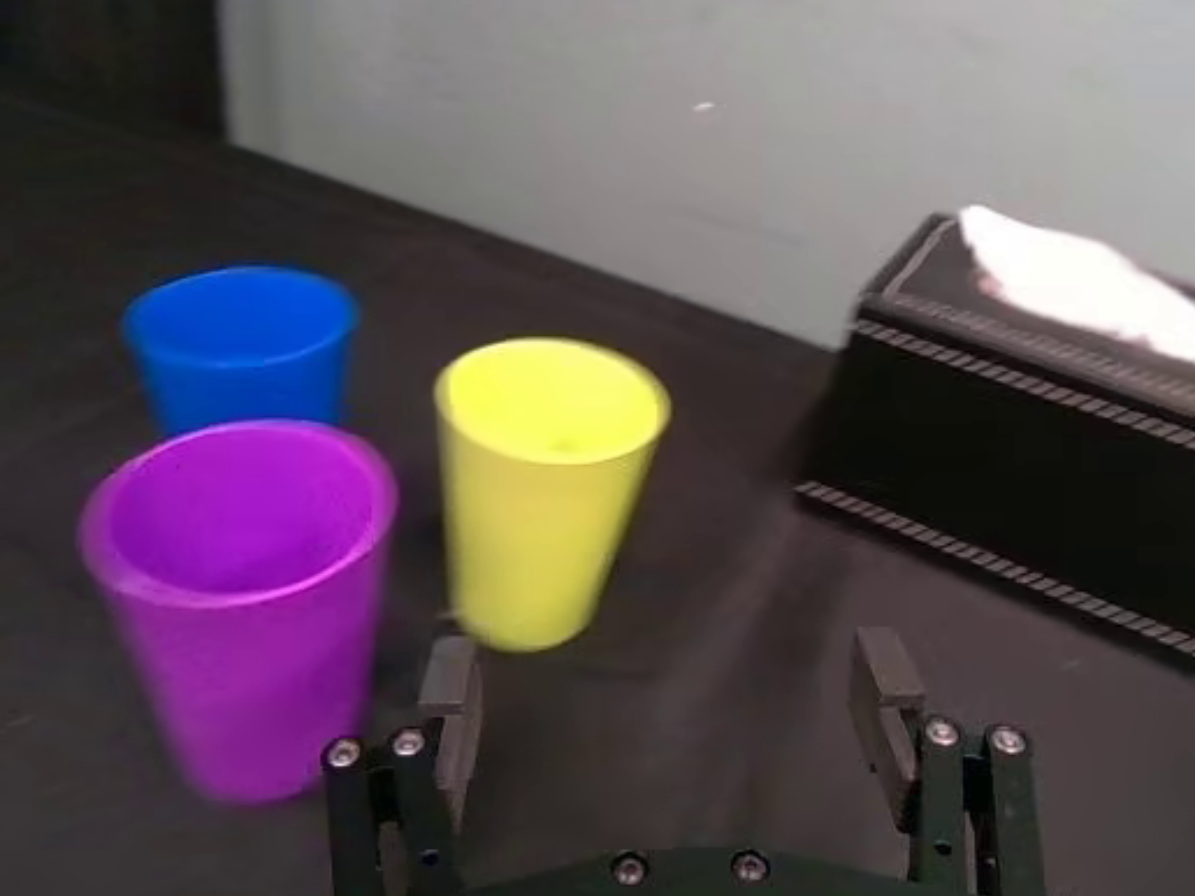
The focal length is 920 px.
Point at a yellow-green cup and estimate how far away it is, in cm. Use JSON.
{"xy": [548, 423], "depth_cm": 30.0}
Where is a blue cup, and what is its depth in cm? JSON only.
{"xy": [240, 342], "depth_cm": 31.0}
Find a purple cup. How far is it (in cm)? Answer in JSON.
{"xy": [235, 542], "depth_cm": 24.8}
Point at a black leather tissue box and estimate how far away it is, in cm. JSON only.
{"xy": [1147, 493], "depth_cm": 29.8}
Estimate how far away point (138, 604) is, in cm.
18.6
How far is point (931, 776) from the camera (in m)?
0.15
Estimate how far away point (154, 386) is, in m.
0.27
